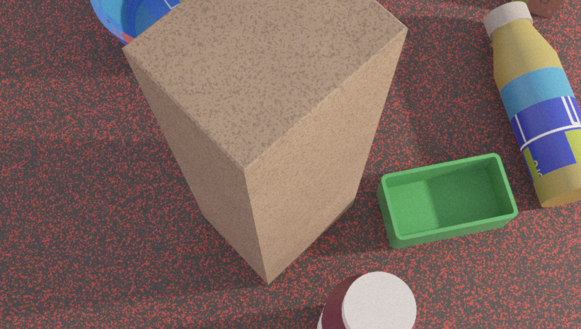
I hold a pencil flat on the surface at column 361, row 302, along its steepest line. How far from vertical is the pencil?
Approx. 90 degrees.

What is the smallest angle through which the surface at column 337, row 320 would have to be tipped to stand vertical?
Approx. 18 degrees.

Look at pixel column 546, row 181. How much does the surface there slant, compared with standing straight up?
Approx. 26 degrees.

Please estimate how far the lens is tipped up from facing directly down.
Approx. 20 degrees.

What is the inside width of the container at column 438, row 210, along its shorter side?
Approx. 4cm.

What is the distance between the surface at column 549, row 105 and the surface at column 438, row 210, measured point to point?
Approx. 9cm.

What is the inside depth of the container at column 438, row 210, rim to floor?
Approx. 2cm.

